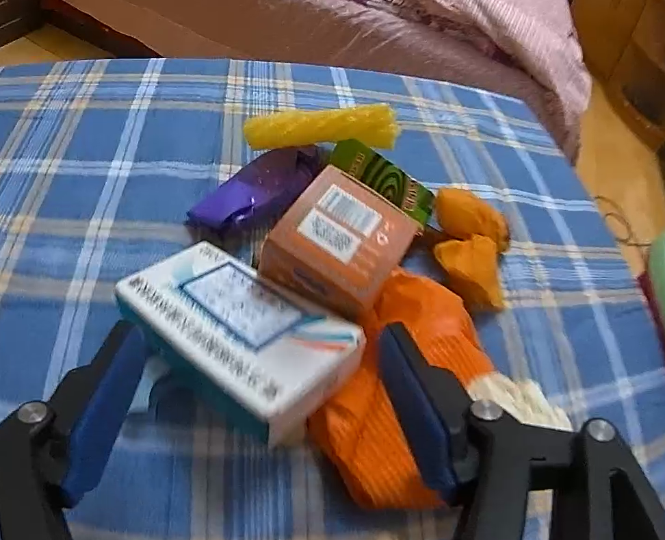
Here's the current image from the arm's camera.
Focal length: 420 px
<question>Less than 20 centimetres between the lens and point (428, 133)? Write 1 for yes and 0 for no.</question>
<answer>0</answer>
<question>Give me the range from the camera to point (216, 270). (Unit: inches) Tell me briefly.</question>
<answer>Along the camera's viewing axis, point (216, 270) is 6.6 inches out.</answer>
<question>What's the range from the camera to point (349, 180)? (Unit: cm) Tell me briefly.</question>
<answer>From the lens, point (349, 180) is about 16.2 centimetres away.</answer>
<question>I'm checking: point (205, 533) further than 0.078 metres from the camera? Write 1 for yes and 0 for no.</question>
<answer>1</answer>
